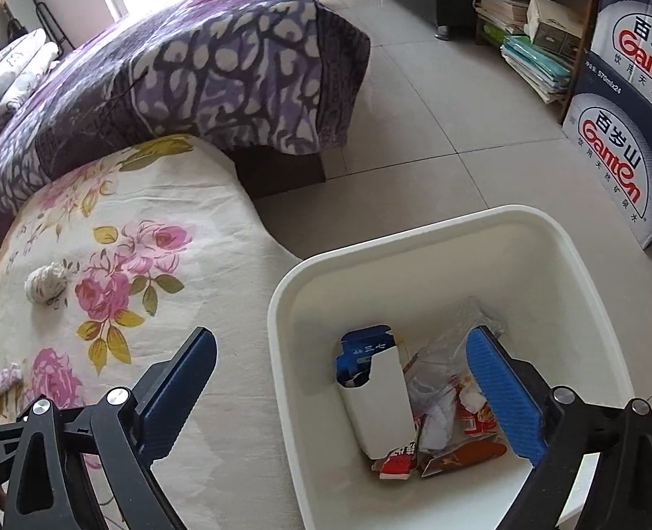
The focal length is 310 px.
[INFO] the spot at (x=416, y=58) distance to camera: 0.800 m
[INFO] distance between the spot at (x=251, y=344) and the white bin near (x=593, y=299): 0.240 m
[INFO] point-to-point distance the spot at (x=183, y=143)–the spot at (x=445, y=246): 0.341 m
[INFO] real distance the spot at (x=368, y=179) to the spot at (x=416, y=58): 0.555 m
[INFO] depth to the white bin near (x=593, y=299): 0.159 m
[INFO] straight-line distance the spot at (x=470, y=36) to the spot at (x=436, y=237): 1.133 m
